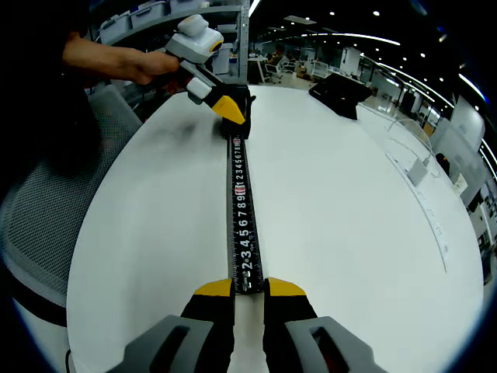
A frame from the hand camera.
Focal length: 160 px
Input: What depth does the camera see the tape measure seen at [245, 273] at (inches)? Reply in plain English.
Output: The z-distance from the camera to the tape measure seen at [245, 273] is 4.4 inches.
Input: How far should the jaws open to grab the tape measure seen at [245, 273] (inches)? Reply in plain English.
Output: The tape measure seen at [245, 273] is roughly 1.0 inches across.
